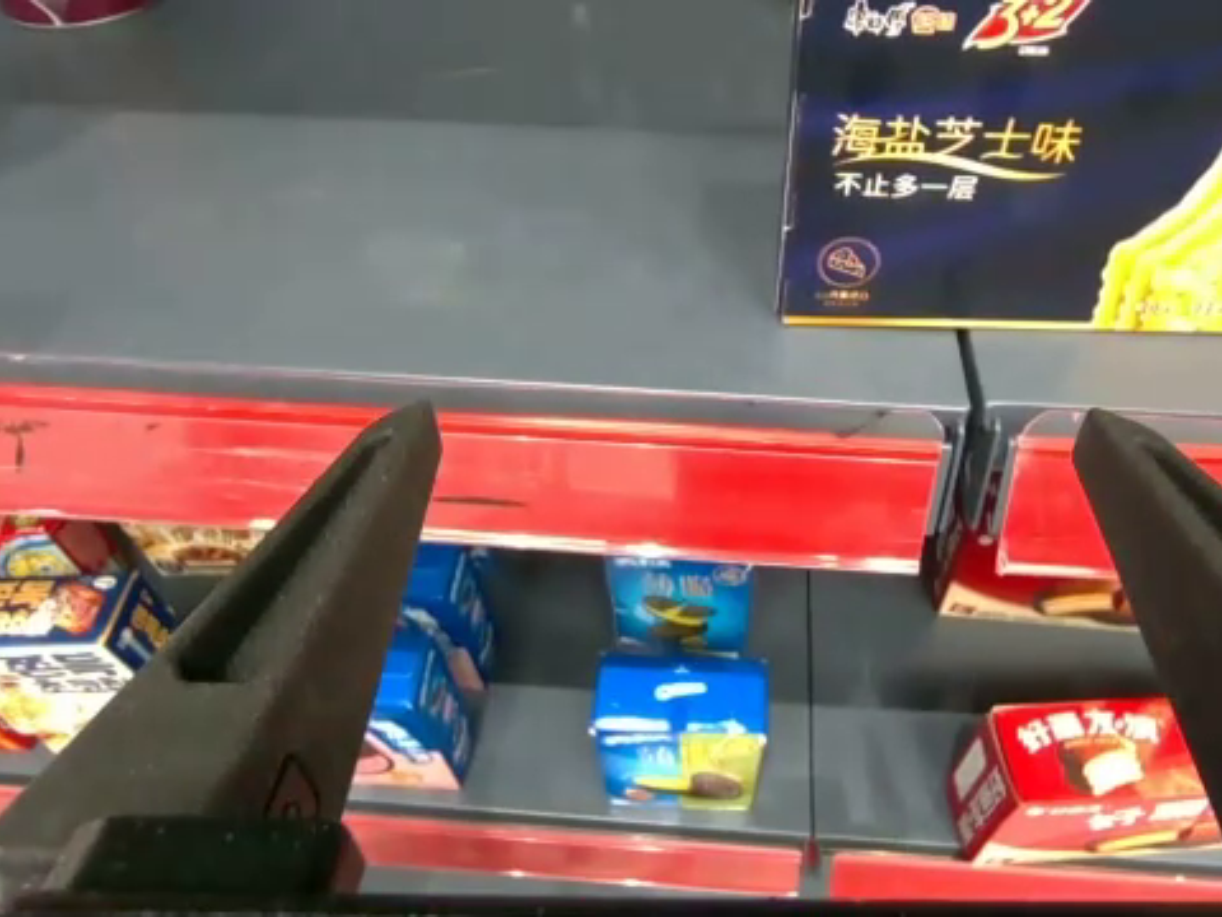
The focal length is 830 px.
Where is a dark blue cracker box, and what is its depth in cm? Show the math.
Location: (683, 709)
Edge pixels: (591, 730), (764, 735)
Apparent size = √((764 − 591)² + (735 − 730)²) = 173 px
Physical size ≈ 9.8 cm
Depth = focal length × physical size ÷ apparent size = 830 × 9.8 ÷ 173 = 47.0 cm
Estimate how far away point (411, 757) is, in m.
0.523
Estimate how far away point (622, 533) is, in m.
0.250
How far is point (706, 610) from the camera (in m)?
0.578
